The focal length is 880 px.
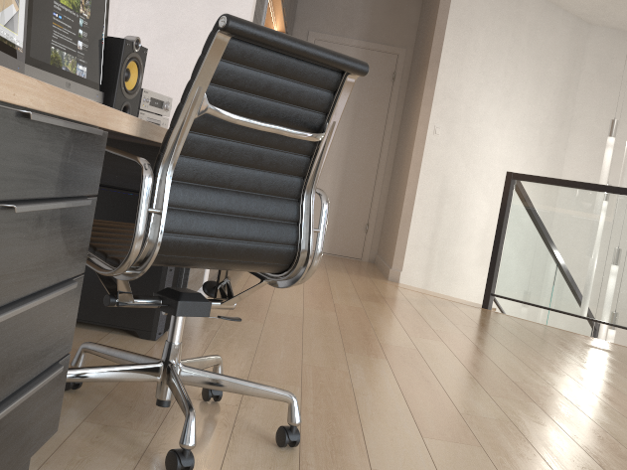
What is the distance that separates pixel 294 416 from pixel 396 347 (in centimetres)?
188

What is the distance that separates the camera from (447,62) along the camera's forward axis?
23.3ft

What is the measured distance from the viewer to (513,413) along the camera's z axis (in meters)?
3.09

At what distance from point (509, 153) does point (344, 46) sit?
195cm

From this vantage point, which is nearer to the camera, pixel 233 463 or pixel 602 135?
pixel 233 463

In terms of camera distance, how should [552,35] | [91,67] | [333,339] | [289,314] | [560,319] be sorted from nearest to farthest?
[91,67] < [333,339] < [289,314] < [560,319] < [552,35]

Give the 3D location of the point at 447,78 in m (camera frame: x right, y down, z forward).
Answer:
(1.09, -1.28, 7.12)

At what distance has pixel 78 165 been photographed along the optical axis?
1.52 meters

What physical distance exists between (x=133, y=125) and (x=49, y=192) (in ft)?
1.86

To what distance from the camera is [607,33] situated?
28.2 feet

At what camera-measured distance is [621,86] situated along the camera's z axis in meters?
8.63

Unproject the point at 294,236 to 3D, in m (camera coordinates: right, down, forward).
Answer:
(-0.05, 0.00, 2.25)

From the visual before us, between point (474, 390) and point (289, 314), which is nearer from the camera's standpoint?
point (474, 390)

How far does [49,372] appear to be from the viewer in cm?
156

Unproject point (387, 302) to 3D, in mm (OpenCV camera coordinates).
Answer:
(475, 435, 5683)

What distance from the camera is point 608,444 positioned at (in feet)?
9.45

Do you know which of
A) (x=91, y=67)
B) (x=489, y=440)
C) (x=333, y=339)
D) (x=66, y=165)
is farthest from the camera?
(x=333, y=339)

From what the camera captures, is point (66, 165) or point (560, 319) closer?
point (66, 165)

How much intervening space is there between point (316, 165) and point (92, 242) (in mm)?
578

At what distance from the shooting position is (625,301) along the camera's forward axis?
5625 millimetres

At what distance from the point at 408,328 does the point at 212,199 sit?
9.27 ft

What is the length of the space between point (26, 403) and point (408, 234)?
5.77 meters

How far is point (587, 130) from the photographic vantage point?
8655mm
